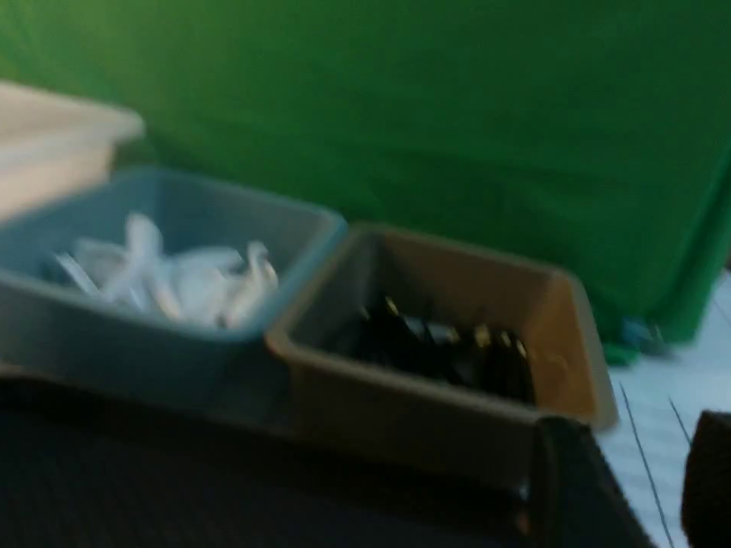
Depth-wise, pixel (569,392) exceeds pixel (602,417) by 8.1 cm.
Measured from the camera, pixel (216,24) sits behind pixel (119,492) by 25.2 cm.
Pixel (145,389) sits 47.6 cm from the camera.
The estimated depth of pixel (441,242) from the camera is 66.9 cm.
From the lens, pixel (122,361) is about 46.0 cm away.
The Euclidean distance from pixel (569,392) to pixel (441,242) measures 21.1 cm.
